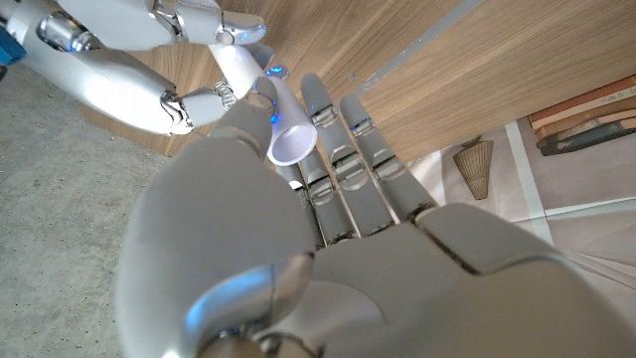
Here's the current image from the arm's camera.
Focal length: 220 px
Need to know the nearer one: the spot at <394, 132> or the spot at <164, 139>. Tell me briefly. Going with the spot at <394, 132>.
What's the length of the vector from the white connector at <285, 126> to the spot at <298, 34>? Tell me briefly. Around 29.6 cm, point to point.
I'd like the distance from the camera to the white connector at <285, 126>. Tell me briefly. Looks like 12.8 cm.
Farther one, the spot at <298, 34> or the spot at <183, 78>? Answer in a sentence. The spot at <183, 78> is deeper.
What's the camera's distance to the spot at <140, 162>? Tell me briefly. Maybe 70.2 cm.
